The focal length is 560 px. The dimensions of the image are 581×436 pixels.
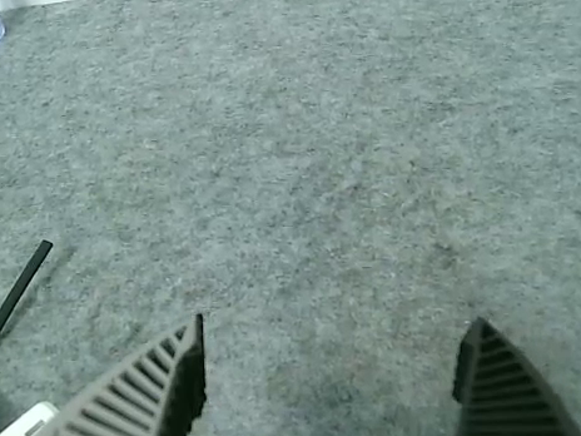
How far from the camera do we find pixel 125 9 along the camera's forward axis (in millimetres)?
399

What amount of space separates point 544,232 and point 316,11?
0.685 feet

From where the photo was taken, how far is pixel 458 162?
0.877ft

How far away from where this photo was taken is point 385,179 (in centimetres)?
26.5

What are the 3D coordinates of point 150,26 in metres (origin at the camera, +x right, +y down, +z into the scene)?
(-0.094, -0.128, 0.379)

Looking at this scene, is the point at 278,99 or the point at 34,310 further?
the point at 278,99

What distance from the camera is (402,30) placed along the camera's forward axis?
34.3 centimetres

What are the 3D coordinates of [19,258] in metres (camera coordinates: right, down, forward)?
(-0.126, 0.019, 0.256)

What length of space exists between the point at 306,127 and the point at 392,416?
0.16 meters

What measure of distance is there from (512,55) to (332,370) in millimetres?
208

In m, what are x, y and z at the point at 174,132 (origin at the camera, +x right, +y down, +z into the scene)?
(-0.063, -0.046, 0.304)

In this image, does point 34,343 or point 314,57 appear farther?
point 314,57

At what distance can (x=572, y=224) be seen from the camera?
23.7cm

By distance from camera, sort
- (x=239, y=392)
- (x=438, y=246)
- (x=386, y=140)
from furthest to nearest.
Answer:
(x=386, y=140) → (x=438, y=246) → (x=239, y=392)

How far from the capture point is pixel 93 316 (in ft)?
0.76

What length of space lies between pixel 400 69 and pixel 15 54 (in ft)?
0.83

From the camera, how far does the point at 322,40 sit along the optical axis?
345 mm

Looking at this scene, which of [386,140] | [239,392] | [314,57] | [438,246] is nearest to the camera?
[239,392]

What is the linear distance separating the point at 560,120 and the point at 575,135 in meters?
0.01

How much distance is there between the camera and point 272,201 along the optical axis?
26.3cm

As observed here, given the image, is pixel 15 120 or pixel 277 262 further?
pixel 15 120

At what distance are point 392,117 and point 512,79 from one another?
0.07 m

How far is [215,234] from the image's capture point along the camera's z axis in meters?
0.25
